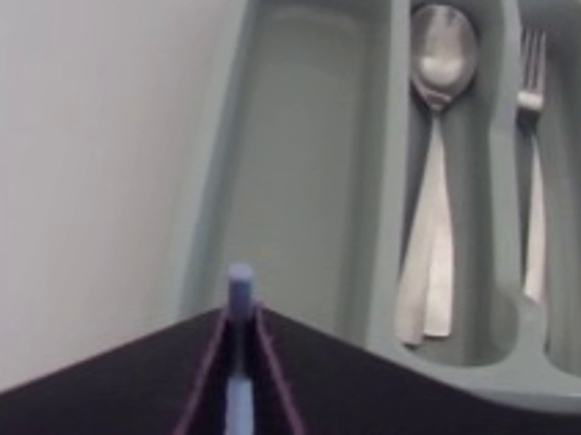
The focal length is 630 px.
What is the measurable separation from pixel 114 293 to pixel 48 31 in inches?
6.96

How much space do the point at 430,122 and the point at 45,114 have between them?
8.48 inches

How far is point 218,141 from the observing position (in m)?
0.28

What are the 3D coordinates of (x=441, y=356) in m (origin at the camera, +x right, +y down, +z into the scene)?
(0.072, 0.066, 0.286)

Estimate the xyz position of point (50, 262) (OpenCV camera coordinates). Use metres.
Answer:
(-0.115, 0.024, 0.288)

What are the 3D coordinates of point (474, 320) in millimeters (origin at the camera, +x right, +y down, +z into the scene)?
(88, 50, 289)

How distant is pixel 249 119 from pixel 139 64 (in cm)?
7.5

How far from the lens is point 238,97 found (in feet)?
1.05

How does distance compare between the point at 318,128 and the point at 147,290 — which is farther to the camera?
the point at 318,128

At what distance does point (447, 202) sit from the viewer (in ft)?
1.05

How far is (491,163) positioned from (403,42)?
3.03 inches

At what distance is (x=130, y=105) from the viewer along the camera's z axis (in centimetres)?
33.3

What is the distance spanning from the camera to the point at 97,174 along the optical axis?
312 millimetres

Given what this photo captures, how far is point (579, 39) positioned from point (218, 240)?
246mm

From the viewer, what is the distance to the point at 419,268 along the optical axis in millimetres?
303

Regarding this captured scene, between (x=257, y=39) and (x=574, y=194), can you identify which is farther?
(x=257, y=39)

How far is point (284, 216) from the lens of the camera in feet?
1.02

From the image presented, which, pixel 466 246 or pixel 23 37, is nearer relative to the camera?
pixel 466 246

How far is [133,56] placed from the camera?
1.149 ft

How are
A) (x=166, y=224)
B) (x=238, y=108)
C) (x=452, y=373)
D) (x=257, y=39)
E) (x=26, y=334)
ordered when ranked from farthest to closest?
(x=257, y=39), (x=238, y=108), (x=166, y=224), (x=26, y=334), (x=452, y=373)

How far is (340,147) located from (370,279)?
10.1 cm

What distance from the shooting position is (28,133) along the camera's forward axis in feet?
1.04

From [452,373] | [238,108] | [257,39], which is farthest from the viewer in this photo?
[257,39]
